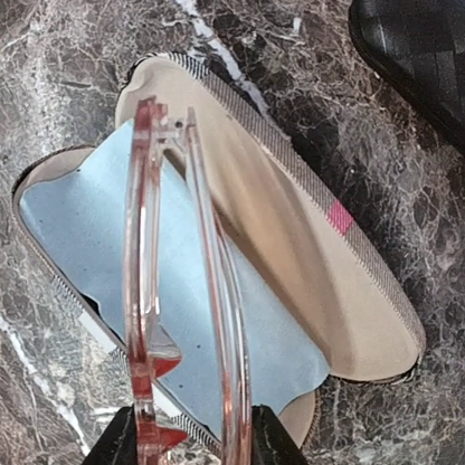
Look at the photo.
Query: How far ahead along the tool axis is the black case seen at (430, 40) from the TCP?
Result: 86 mm
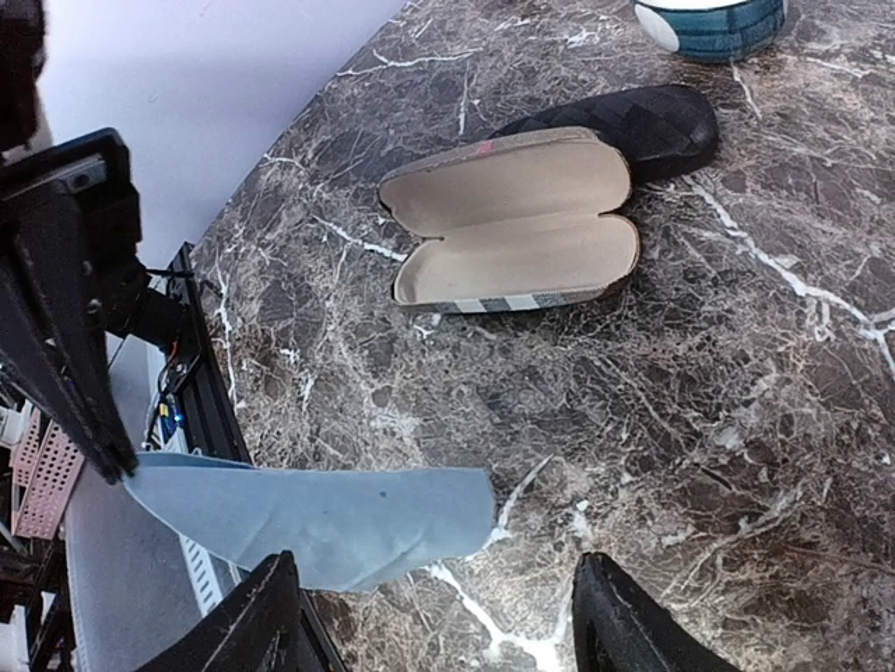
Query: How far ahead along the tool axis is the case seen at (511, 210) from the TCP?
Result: 224 mm
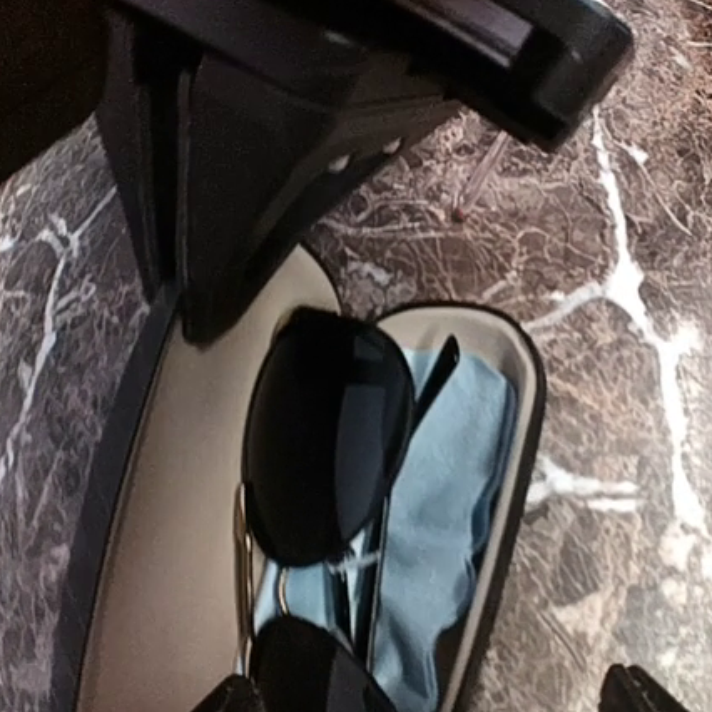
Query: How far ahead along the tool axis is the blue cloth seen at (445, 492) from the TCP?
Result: 59 mm
